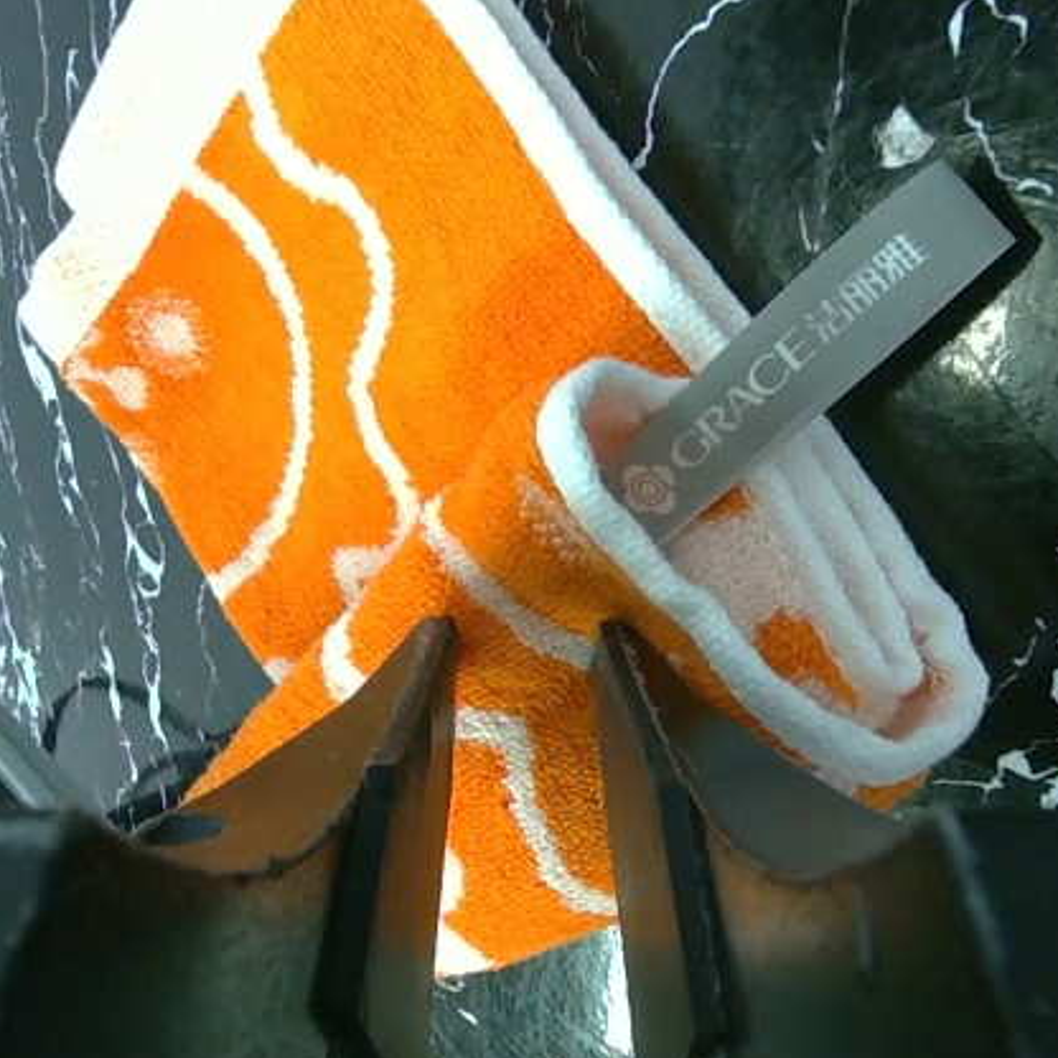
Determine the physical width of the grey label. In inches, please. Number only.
0.5
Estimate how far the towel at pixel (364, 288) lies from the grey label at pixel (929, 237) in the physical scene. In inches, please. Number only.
3.5
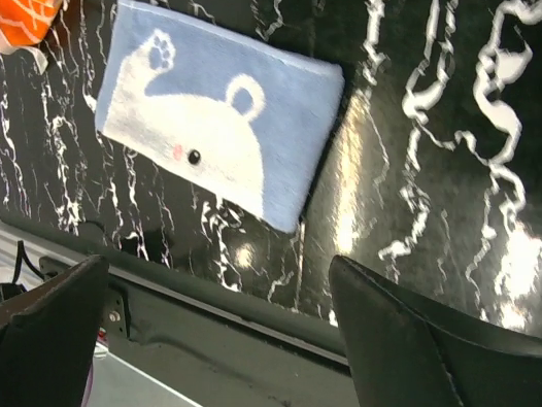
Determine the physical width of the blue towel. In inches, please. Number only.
5.0
